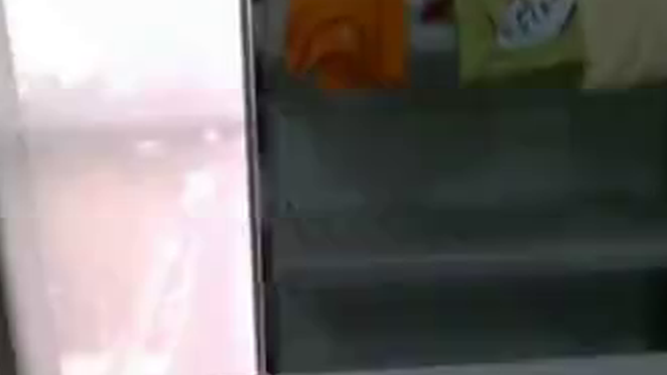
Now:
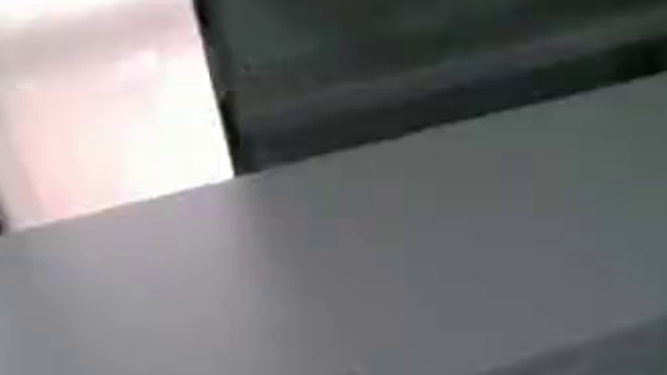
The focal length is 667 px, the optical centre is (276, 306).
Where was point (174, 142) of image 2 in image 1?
[198, 258]
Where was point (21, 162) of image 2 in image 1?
[40, 248]
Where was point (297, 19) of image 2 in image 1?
[346, 170]
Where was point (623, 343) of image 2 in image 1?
out of view
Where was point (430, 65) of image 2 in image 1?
[476, 248]
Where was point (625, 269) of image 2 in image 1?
out of view
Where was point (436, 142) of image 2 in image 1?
out of view
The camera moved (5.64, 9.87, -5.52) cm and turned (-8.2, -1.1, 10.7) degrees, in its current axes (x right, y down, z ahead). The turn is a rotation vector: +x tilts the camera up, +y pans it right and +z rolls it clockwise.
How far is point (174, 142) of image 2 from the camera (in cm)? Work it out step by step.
Same point in image 1: (198, 258)
Lens distortion: small
Without the rotation = (198, 258) rotated by (8.2, 1.1, -10.7) degrees = (193, 176)
Disparity in y = 176 - 142 = 34 px
Pixels from centre = 176 - 306 = -130 px
Depth = (focal length · move down - pixels from centre · move ahead) / disparity = (667 · 9.87 - (-130) · (-5.52)) / 34 = (6583.29 - 717.6) / 34 = 5865.69 / 34 = 172.5 cm
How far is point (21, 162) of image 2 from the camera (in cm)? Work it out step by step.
Same point in image 1: (40, 248)
Lens distortion: small
Without the rotation = (40, 248) rotated by (8.2, 1.1, -10.7) degrees = (34, 196)
Disparity in y = 196 - 162 = 34 px
Pixels from centre = 196 - 306 = -110 px
Depth = (focal length · move down - pixels from centre · move ahead) / disparity = (667 · 9.87 - (-110) · (-5.52)) / 34 = (6583.29 - 607.2) / 34 = 5976.09 / 34 = 175.8 cm
